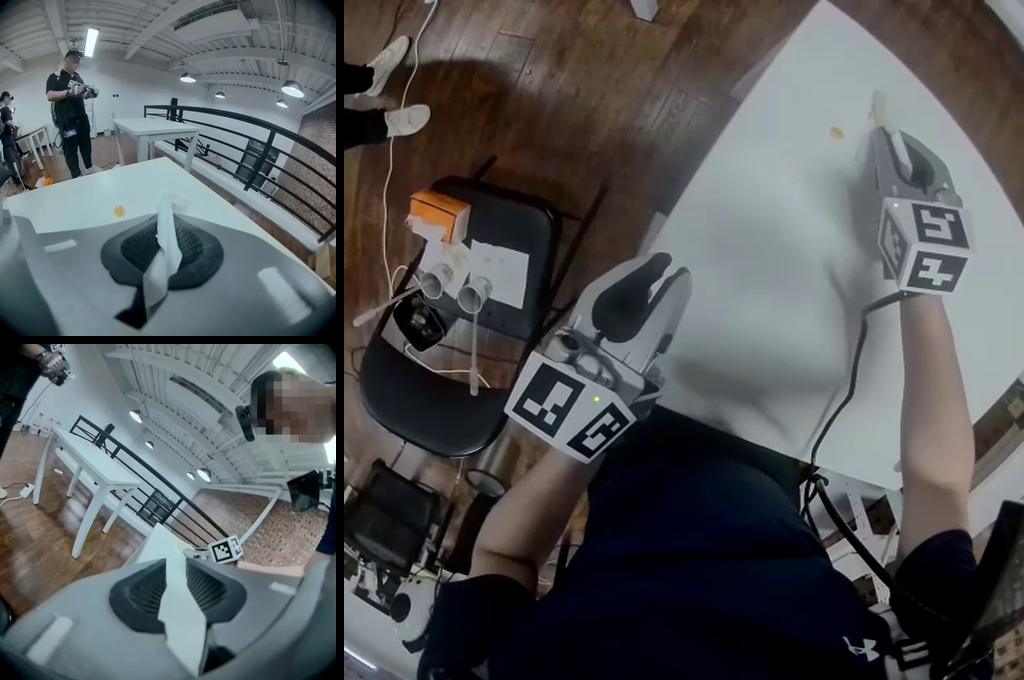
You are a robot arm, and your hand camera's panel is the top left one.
If I'm looking through this camera, how far away is point (136, 124)? A rough figure will do. -> 0.7 m
For my depth test, please say which of point (192, 144) and point (106, 155) is the farther object. -> point (106, 155)
Does the gap between the lens and point (135, 87) exceed 6 m? (yes/no) -> no
